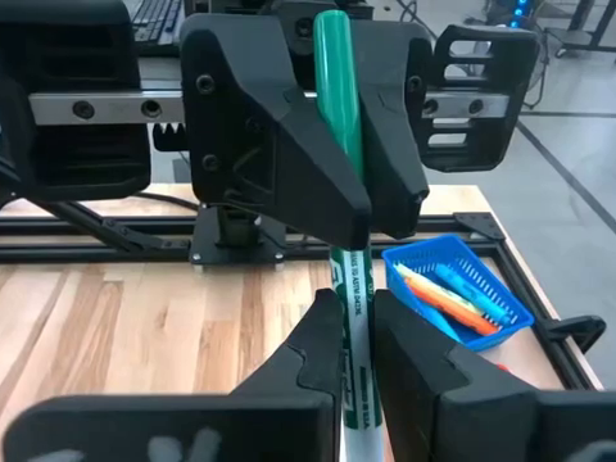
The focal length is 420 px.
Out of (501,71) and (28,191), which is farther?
(501,71)

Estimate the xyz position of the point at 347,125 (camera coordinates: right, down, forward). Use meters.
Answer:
(0.010, -0.027, 0.105)

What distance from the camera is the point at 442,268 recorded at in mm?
546

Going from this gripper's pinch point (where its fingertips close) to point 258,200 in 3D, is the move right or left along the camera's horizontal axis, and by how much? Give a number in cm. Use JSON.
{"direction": "left", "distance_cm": 2.7}

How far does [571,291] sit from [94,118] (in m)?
2.028

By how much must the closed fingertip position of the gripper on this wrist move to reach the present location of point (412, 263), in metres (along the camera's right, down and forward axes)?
(0.125, 0.024, 0.434)

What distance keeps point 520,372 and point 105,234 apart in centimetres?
51.9

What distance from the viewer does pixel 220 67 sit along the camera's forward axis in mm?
118

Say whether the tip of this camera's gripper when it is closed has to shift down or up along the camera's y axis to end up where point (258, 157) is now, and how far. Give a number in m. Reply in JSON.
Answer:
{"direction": "up", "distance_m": 0.042}

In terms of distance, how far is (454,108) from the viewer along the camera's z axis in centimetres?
16.0

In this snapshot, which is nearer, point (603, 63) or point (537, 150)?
point (537, 150)

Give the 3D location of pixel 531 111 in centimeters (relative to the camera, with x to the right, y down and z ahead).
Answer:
(168.9, -90.5, 309.4)

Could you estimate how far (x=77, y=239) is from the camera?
1.864 feet

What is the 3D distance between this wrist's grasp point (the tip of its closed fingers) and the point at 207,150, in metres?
0.066

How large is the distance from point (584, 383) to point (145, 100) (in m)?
0.507

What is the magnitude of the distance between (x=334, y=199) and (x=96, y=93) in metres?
0.093

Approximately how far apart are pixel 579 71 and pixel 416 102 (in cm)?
458.7

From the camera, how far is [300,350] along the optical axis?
0.236 feet

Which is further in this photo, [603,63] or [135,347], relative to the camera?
[603,63]

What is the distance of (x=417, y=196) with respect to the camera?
87 mm

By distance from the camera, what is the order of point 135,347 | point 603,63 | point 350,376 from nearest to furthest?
1. point 350,376
2. point 135,347
3. point 603,63

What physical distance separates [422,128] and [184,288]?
16.68 inches

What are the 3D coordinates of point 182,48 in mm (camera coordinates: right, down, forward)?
(-35, -51, 116)

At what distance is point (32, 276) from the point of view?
0.527 metres

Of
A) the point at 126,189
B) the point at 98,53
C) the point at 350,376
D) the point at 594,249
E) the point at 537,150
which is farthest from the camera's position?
the point at 537,150

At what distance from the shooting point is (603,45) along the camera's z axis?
405.9cm

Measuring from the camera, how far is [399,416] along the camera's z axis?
3.00 inches
